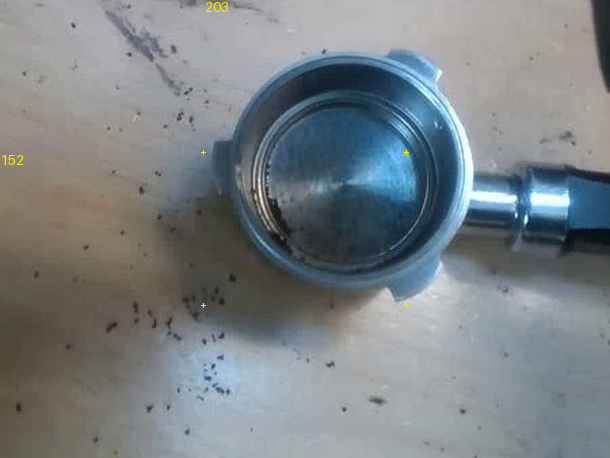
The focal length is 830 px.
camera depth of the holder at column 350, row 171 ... 23 cm
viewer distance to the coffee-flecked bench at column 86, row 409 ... 21 cm
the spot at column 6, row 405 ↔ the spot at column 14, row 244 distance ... 4 cm
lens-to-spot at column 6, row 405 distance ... 21 cm
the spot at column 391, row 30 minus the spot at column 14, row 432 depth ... 5 cm
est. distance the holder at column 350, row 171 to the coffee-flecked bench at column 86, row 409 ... 10 cm
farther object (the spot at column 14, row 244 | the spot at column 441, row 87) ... The spot at column 441, row 87
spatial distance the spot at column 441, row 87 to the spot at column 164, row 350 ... 12 cm
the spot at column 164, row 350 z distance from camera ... 22 cm
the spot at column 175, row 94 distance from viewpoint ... 24 cm
